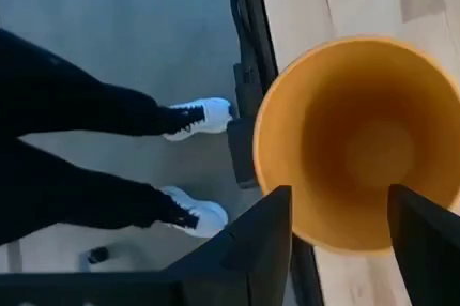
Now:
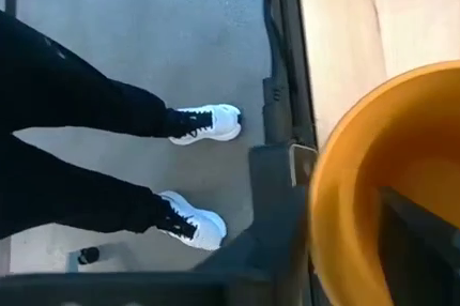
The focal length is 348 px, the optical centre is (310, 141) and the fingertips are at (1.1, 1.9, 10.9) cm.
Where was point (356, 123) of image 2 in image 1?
[286, 89]
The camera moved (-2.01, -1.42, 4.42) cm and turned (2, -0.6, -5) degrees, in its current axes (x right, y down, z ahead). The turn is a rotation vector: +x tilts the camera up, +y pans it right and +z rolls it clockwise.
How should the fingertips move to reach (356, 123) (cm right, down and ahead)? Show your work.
Match in image 1: (286, 89)
Lens distortion: small
With the camera's turn undone = (286, 89) rotated by (-2, 0.6, 5) degrees = (294, 100)
Parallax in x = 294 - 356 = -62 px
Pixels from centre = 294 - 310 = -16 px
Depth = (focal length * move right - pixels from centre * move ahead) / parallax = (348 * (-2.01) - (-16) * 4.42) / (-62) = (-699.48 - (-70.72)) / (-62) = -628.76 / (-62) = 10.1 cm
Right of the camera = (x - centre x) * depth / focal length = (356 - 310) * 10.1 / 348 = 1.3 cm
Down from the camera = (y - centre y) * depth / focal length = (123 - 141) * 10.1 / 348 = -0.5 cm
From the fingertips = (right, down, depth) - fingertips = (1.3, -0.5, 10.1) - (1.1, 1.9, 10.9) = (0.2, -2.4, -0.8) cm
Would closing now pinch that exact spot? no
